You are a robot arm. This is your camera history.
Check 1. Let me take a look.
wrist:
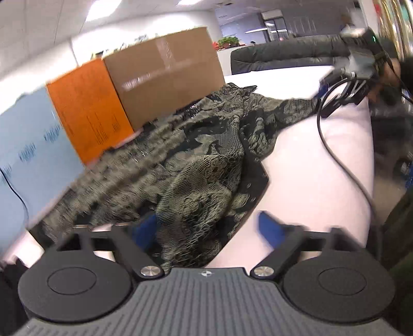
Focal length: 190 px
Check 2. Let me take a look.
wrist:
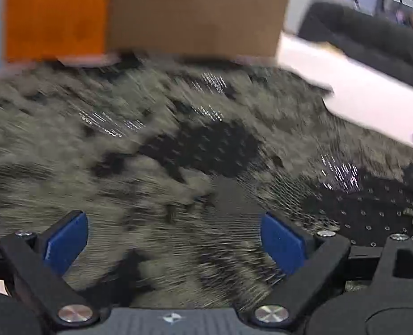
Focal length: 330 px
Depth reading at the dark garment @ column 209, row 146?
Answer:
about 0.37 meters
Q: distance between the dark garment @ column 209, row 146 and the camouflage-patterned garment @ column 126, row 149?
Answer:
about 0.09 meters
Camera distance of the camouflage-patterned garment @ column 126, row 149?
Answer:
about 0.33 meters
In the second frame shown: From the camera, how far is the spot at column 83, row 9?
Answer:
about 0.52 meters
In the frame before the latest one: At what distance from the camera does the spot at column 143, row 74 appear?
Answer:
about 0.57 meters
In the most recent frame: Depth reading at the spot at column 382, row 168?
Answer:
about 0.38 meters
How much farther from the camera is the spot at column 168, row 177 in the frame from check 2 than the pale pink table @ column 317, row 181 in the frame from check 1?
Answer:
0.12 meters
